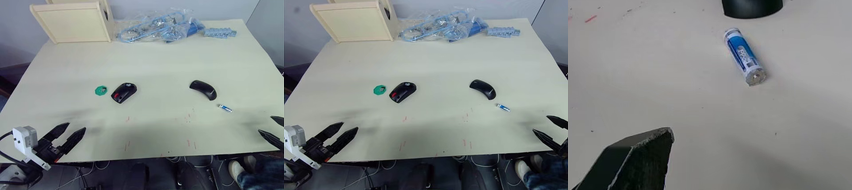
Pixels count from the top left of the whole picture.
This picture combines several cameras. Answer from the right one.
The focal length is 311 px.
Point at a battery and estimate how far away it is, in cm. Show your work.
Location: (744, 57)
Endpoints: (735, 61), (753, 51)
Size in the image = sqrt((753 - 735)**2 + (61 - 51)**2) = 21 px
Actual size ~ 1.4 cm
Depth = focal length * actual size / size in the image = 311 * 1.4 / 21 = 20.7 cm
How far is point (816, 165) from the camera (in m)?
0.157
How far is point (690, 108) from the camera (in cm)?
19.4
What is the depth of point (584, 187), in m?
0.062
